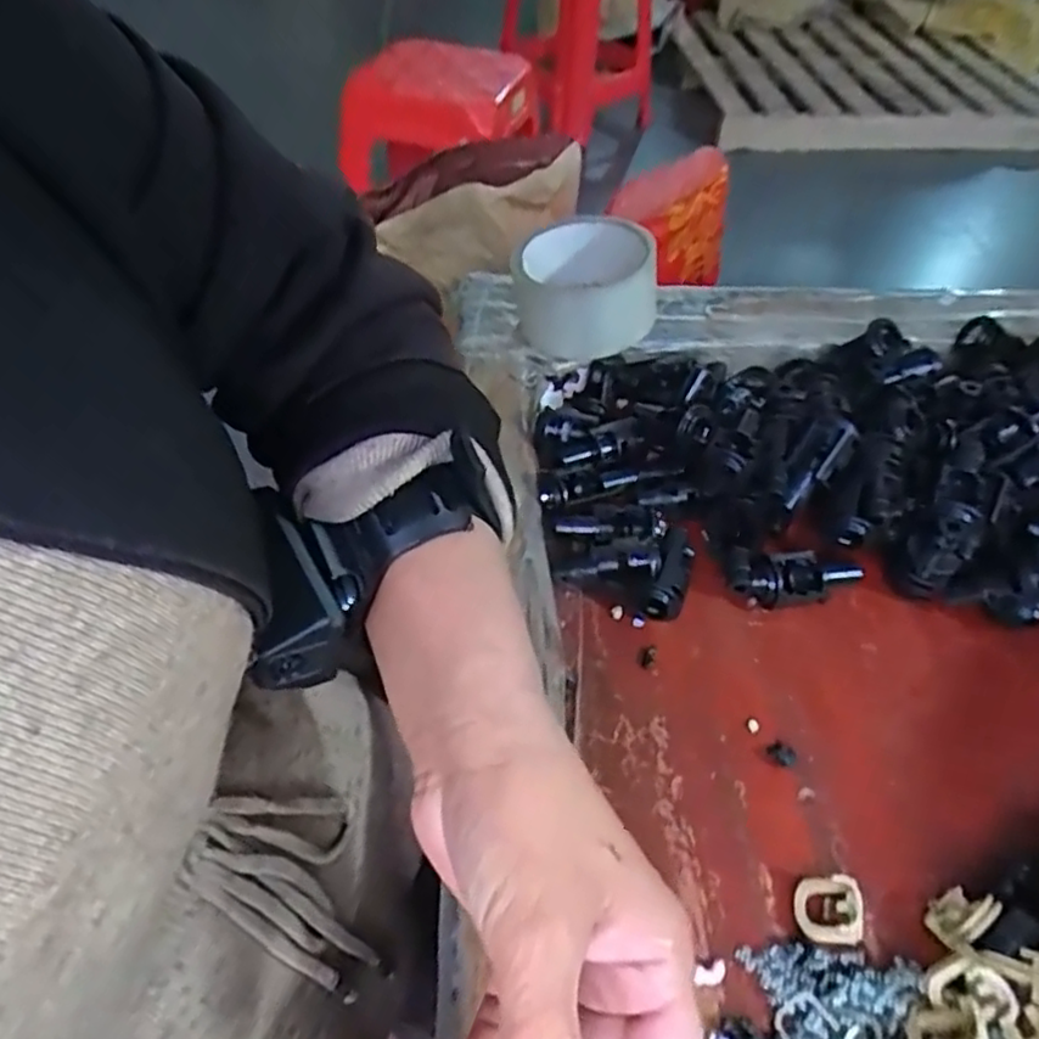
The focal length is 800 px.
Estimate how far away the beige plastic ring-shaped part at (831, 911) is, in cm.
30.2
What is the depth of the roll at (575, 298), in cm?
50.9
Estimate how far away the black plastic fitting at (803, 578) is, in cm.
39.9
